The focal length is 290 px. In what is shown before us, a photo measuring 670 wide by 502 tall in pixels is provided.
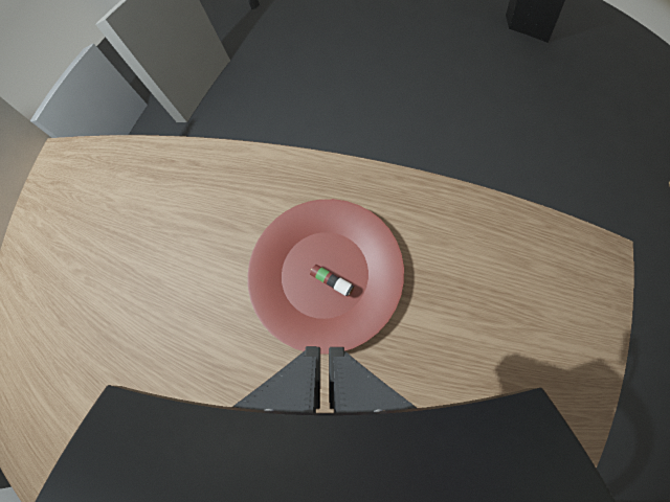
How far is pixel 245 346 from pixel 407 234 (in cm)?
23.5

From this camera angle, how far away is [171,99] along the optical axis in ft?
4.048

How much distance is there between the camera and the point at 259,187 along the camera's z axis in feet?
1.255

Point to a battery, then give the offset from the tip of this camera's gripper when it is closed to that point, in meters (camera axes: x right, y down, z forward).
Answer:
(332, 280), offset (0.002, -0.022, 0.179)

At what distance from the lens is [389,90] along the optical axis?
4.187ft

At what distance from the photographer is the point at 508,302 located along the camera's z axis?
0.296 metres

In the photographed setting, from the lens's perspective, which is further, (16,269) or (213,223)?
(16,269)

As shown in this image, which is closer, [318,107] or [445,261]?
[445,261]

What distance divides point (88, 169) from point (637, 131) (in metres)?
2.655

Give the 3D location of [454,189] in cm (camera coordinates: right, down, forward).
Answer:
(15.3, -7.8, 34.4)

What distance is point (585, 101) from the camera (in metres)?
1.133

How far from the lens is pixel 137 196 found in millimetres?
419

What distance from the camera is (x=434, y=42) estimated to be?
136.7 centimetres

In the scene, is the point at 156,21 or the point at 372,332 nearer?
the point at 372,332

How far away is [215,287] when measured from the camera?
1.148 ft

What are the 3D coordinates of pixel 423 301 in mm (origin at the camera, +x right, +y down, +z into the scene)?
(99, 57, 311)

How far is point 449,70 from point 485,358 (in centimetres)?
155.2

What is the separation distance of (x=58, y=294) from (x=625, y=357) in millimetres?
981

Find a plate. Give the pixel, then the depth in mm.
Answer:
[339,252], 337 mm
